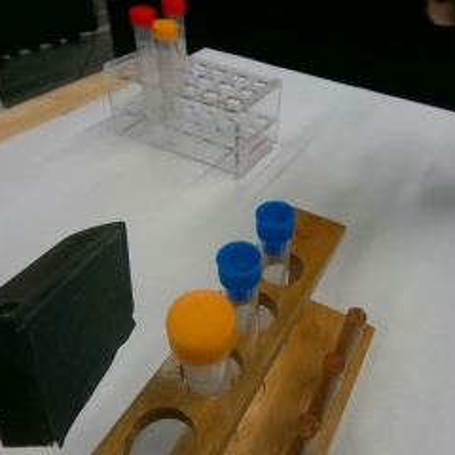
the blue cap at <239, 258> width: 1.5 cm
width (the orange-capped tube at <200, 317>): 1.9 cm
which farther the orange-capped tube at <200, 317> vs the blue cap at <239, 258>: The blue cap
